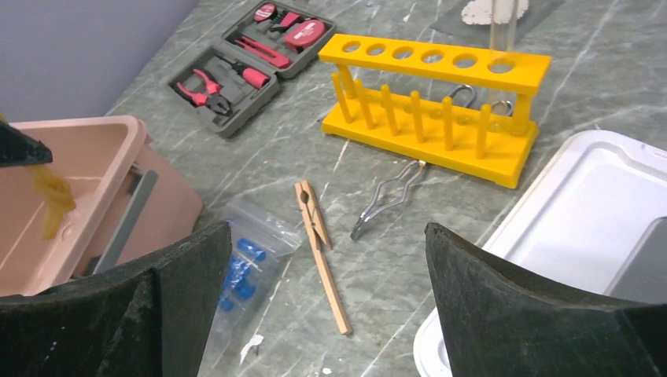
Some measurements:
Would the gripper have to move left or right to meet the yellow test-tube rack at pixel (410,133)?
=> right
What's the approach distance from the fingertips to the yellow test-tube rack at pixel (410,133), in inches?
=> 8.2
